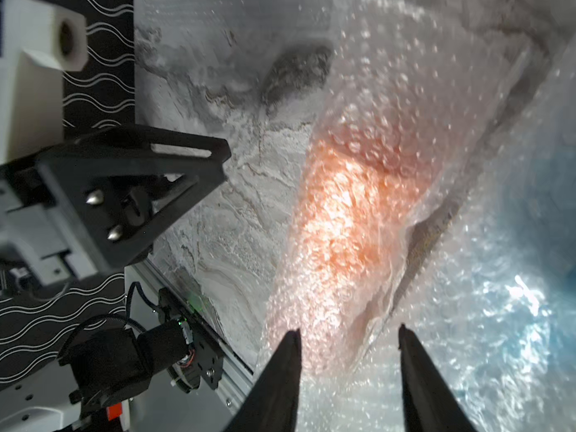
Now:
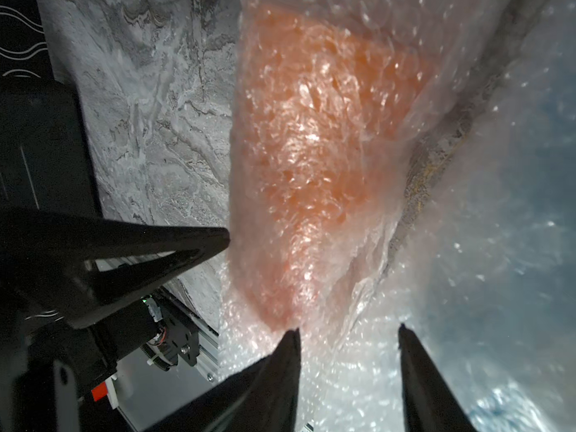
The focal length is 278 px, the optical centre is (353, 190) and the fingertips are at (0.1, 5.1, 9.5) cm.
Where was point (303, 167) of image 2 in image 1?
[342, 238]
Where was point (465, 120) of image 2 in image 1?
[453, 208]
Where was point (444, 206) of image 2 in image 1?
[428, 273]
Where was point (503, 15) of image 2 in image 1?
[475, 150]
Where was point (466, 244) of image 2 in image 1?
[441, 300]
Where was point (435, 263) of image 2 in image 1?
[422, 309]
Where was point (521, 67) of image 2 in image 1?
[489, 179]
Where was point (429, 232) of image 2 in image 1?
[420, 288]
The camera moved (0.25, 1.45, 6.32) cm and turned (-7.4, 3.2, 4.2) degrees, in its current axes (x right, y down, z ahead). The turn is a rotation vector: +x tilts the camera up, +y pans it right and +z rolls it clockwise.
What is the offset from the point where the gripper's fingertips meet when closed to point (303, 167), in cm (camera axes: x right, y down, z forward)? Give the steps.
Match in image 1: (342, 238)
Lens distortion: small, but non-square pixels can throw off triangulation
Depth by eye ~ 18.2 cm
Right of the camera = (x - centre x) * depth / focal length = (303 - 353) * 18.2 / 278 = -3.3 cm
Down from the camera = (y - centre y) * depth / focal length = (167 - 190) * 18.2 / 278 = -1.5 cm
From the fingertips = (right, down, depth) - fingertips = (-3.3, -1.5, 18.2) - (0.1, 5.1, 9.5) = (-3.4, -6.6, 8.7) cm
Between the fingers? no
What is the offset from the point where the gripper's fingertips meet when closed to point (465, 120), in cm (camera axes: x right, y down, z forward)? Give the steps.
Match in image 1: (453, 208)
Lens distortion: small, but non-square pixels can throw off triangulation
Depth by eye ~ 14.7 cm
Right of the camera ~ 5.9 cm
Down from the camera ~ -3.5 cm
From the fingertips = (right, down, depth) - fingertips = (5.9, -3.5, 14.7) - (0.1, 5.1, 9.5) = (5.8, -8.6, 5.2) cm
Between the fingers? no
